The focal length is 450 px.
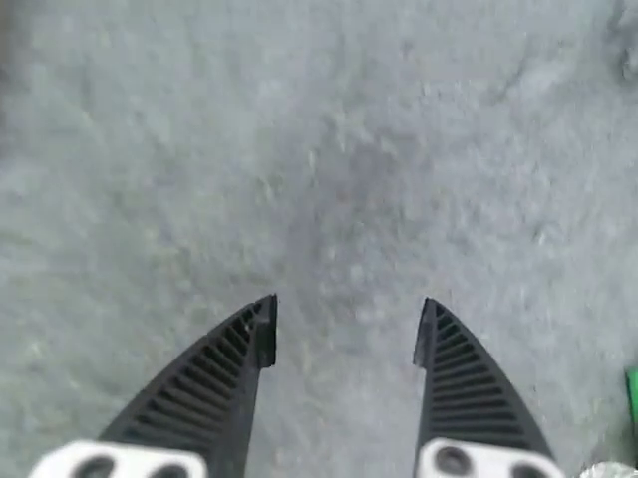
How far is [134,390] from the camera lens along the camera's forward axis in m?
0.207

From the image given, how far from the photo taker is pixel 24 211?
20.1 cm

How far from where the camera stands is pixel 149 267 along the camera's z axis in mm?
213

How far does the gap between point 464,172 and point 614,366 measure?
0.160 m

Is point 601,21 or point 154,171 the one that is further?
point 601,21

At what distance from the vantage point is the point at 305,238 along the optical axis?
0.236m

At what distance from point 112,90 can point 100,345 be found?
0.393ft

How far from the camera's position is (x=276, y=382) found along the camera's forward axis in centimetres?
22.7

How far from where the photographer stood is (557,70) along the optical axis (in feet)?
0.949

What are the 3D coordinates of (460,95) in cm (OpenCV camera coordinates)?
(7.9, -8.6, 26.8)

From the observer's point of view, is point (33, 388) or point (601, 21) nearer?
point (33, 388)

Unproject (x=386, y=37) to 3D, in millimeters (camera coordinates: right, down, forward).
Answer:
(33, -116, 257)

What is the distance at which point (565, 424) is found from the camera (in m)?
0.274

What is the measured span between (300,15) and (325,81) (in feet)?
0.124

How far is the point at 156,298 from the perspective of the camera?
21.3cm

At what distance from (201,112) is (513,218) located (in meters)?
0.189

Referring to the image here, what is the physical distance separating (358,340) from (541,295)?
0.121 m

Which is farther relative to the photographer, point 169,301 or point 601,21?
point 601,21

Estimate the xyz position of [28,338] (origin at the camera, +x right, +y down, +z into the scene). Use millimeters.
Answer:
(-131, 43, 197)

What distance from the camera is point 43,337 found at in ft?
0.652

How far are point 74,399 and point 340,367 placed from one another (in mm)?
125
